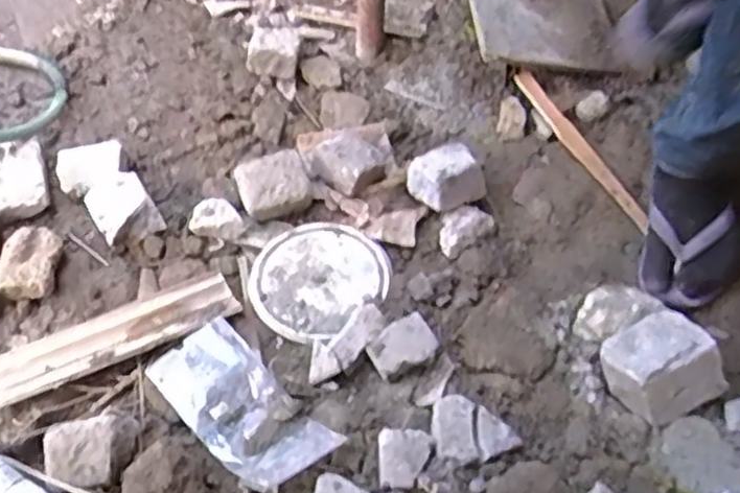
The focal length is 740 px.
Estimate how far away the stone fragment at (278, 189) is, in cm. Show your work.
Edges: (239, 198), (307, 175)
True size ~ 9.6 cm
Size in pixels = sqrt((307 - 239)**2 + (198 - 175)**2) = 72 px
Depth = focal length * true size / size in pixels = 740 * 9.6 / 72 = 98.7 cm
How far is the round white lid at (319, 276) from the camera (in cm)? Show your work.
Edges: (247, 280), (391, 280)
True size ~ 18.0 cm
Size in pixels = 391 - 247 = 144 px
Depth = focal length * true size / size in pixels = 740 * 18.0 / 144 = 92.5 cm
